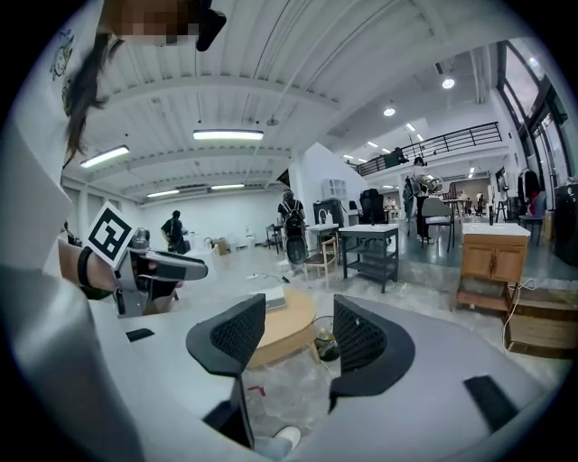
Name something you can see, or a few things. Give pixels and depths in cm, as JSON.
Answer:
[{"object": "table", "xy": [287, 326], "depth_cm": 64.4}]

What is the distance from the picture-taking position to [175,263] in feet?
0.495

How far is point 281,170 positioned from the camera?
4.263 meters

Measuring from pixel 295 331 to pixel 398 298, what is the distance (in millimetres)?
1336

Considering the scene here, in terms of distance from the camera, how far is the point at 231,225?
17.128ft

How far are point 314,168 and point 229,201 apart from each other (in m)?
3.555

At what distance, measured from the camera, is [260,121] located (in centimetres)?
208.1

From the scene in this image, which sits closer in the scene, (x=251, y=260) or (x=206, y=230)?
(x=251, y=260)

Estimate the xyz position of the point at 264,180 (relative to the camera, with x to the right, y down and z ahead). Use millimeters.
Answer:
(-1195, -1954, 4957)

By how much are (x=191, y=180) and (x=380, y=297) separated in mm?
5514

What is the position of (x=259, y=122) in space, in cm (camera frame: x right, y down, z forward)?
(-66.6, -202.8, 209.8)

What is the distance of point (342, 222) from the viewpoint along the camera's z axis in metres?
2.998

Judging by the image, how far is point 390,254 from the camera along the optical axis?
1.443 m

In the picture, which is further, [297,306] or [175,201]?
[175,201]

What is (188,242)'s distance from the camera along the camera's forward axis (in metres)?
4.366

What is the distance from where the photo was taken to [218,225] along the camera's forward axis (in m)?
5.003

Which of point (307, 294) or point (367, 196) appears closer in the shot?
point (307, 294)

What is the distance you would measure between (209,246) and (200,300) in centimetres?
134.1
